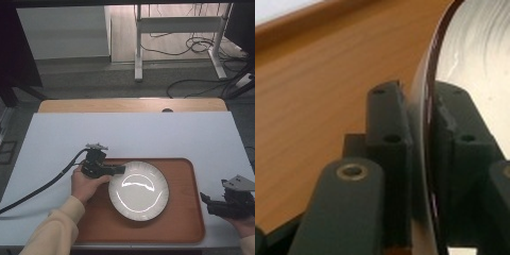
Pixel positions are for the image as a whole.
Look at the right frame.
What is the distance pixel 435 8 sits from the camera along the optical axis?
20.4cm

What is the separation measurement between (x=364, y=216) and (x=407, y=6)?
0.151 m

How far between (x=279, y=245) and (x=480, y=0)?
13.9cm

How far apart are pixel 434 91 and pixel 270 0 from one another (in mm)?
96

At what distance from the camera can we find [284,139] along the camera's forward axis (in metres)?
0.140

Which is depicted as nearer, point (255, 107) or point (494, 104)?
point (255, 107)

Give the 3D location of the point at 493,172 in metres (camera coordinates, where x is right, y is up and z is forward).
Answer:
(0.022, -0.009, 0.077)

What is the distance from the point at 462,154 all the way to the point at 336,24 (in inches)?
4.21

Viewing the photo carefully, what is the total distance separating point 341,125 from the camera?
152mm

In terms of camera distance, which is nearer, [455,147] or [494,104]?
[455,147]

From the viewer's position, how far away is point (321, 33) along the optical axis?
6.46 inches

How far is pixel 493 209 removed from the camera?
0.074m

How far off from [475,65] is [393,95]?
0.087 m

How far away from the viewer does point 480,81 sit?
0.187m

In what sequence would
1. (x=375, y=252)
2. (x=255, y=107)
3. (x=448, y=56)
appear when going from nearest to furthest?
1. (x=375, y=252)
2. (x=255, y=107)
3. (x=448, y=56)

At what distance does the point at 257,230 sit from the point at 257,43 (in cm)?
9.7

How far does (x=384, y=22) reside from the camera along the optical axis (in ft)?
0.602

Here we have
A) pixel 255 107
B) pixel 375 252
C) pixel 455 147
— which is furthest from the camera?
pixel 255 107

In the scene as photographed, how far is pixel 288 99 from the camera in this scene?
5.77 inches

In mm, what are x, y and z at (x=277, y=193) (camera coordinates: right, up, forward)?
(-35, -22, 131)

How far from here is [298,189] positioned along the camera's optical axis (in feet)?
0.443

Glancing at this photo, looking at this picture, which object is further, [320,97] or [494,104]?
[494,104]

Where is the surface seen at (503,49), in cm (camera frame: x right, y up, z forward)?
(5.9, 3.9, 18.8)
